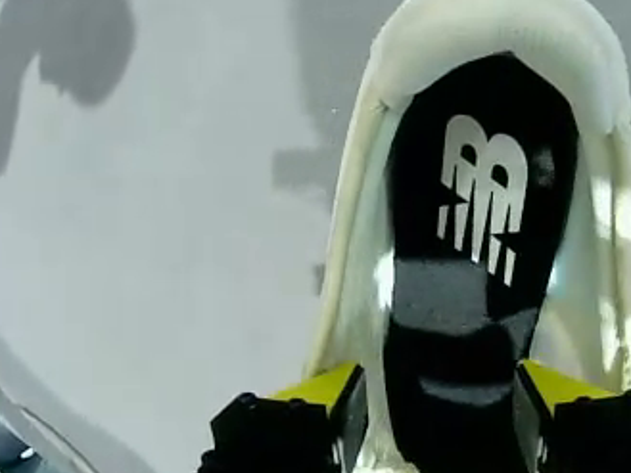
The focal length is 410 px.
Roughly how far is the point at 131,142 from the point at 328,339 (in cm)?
18.3

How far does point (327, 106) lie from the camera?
181mm

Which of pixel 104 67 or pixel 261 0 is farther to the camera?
pixel 104 67

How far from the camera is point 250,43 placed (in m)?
0.186

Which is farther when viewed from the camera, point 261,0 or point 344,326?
point 261,0

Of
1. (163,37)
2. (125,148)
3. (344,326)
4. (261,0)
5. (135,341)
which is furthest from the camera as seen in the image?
(135,341)

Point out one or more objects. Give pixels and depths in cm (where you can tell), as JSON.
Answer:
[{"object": "shoe", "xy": [346, 259], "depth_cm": 10.7}, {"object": "black insole", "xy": [470, 219]}]

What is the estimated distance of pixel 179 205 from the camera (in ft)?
0.726

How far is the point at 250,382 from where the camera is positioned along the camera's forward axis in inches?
9.39

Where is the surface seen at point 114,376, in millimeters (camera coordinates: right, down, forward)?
(-170, 109, 287)

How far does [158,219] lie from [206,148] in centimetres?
5.4

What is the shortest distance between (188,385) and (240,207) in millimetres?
135

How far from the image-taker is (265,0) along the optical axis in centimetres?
17.8

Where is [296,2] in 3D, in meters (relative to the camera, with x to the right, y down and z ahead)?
(-0.016, -0.110, 0.173)

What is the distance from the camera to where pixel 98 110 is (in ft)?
0.746

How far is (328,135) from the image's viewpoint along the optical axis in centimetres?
18.4

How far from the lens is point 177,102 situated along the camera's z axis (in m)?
0.207

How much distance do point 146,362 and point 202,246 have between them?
0.112 m
